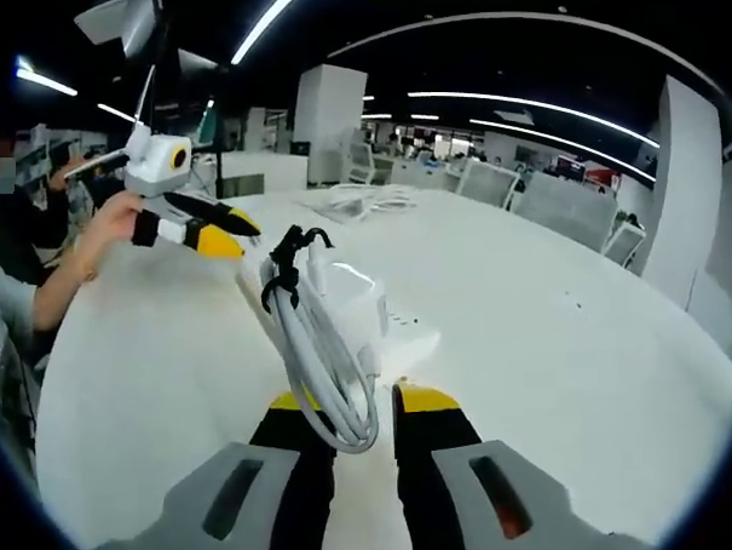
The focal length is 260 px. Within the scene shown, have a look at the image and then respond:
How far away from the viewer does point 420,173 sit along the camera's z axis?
264.8cm

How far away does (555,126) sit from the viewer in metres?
3.07

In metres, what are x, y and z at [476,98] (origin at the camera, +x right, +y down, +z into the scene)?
(2.053, -3.290, 3.630)

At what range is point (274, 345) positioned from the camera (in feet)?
0.60

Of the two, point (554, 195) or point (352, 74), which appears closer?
point (554, 195)

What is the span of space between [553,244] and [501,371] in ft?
1.87

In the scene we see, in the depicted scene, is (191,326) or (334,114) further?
(334,114)

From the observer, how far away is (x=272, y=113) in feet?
14.90

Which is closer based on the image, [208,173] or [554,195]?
[554,195]

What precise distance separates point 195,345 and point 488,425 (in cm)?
22.3

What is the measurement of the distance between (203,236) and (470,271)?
32.7cm

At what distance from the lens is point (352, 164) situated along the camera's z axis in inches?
129.13

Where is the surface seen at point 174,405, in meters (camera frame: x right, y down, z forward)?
(-0.125, 0.085, 0.117)

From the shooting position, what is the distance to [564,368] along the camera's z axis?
0.17m

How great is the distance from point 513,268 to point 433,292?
18.8 cm

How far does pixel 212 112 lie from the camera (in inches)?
44.39

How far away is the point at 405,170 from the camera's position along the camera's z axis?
281.6cm
